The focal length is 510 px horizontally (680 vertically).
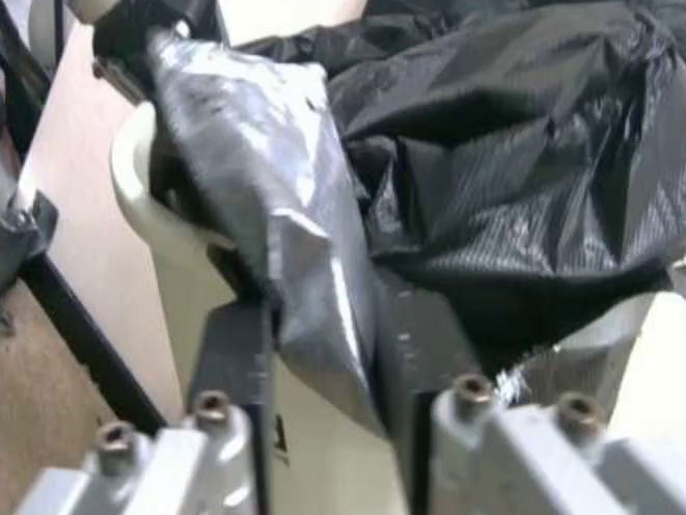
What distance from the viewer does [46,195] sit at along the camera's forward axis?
77.3 cm

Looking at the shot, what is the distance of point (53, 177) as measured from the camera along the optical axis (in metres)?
0.77

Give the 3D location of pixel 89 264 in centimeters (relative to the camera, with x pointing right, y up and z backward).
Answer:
(-38.9, -0.8, -73.5)

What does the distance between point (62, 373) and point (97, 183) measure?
21.6cm

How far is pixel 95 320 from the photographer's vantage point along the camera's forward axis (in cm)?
72.8

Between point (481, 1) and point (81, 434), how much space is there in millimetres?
596

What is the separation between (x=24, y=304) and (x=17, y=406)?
0.17m

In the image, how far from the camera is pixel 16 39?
1035 millimetres

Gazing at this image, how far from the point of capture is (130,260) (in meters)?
0.70

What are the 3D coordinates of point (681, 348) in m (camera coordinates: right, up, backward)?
(0.287, -0.058, -0.468)

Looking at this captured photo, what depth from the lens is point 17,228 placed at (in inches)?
28.77

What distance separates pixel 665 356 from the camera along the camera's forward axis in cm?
47.3

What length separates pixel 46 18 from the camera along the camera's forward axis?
3.633ft

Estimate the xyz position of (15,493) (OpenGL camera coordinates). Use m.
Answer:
(-0.355, -0.193, -0.508)

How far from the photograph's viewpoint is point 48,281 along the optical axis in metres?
0.74
